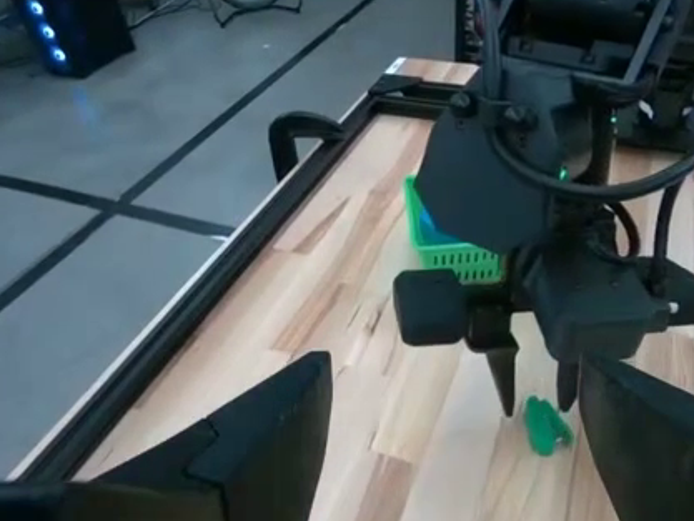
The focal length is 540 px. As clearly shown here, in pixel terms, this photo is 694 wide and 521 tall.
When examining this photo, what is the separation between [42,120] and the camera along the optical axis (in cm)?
293.7

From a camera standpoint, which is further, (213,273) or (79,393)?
(79,393)

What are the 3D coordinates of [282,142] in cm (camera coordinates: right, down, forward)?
(-7.9, -14.7, 69.4)

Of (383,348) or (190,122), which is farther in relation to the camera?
(190,122)

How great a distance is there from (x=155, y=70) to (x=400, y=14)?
1593mm

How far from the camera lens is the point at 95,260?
2001 millimetres

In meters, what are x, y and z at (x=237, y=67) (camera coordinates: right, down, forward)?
(-0.617, -1.103, 3.213)

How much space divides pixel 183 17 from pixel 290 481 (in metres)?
4.381

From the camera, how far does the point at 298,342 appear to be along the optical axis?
1.501ft

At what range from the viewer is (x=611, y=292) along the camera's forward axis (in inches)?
9.73

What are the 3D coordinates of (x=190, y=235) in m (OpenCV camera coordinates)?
(-0.560, -0.088, 2.038)

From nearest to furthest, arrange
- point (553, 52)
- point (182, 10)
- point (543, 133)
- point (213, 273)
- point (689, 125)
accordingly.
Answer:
point (543, 133) → point (553, 52) → point (213, 273) → point (689, 125) → point (182, 10)

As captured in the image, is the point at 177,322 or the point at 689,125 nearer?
the point at 177,322

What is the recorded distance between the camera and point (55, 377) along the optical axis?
1.608m

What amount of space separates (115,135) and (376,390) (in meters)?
2.663

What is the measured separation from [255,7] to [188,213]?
7.354 feet

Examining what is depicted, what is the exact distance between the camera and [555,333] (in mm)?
245

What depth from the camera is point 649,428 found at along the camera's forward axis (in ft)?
0.246

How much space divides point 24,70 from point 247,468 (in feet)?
13.371

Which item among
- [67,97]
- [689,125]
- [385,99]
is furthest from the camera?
[67,97]

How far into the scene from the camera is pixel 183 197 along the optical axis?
2.239 metres

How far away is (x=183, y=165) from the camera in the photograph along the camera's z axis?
7.992ft

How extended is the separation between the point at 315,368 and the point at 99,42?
3.813 metres
